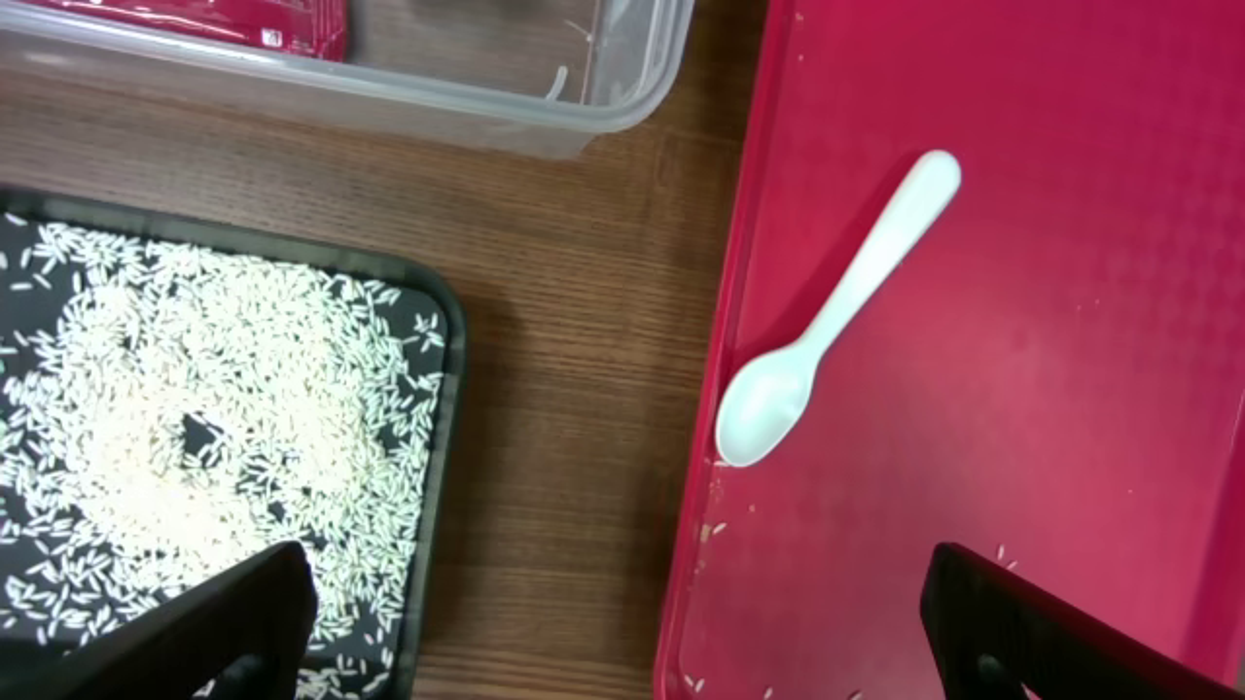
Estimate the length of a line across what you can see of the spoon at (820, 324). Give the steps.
True span ≈ 15.9 cm
Edge pixels: (722, 456), (948, 154)
Span in the image = √((948 - 722)² + (456 - 154)²) = 377 px
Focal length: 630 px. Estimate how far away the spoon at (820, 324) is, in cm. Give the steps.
Distance = focal length · true span / span in the image = 630 · 15.9 / 377 = 26.6 cm
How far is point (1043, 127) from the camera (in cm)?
28.0
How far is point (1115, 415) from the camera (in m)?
0.301
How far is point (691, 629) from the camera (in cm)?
27.2
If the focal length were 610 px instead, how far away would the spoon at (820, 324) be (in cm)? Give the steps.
Distance = focal length · true span / span in the image = 610 · 15.9 / 377 = 25.7 cm
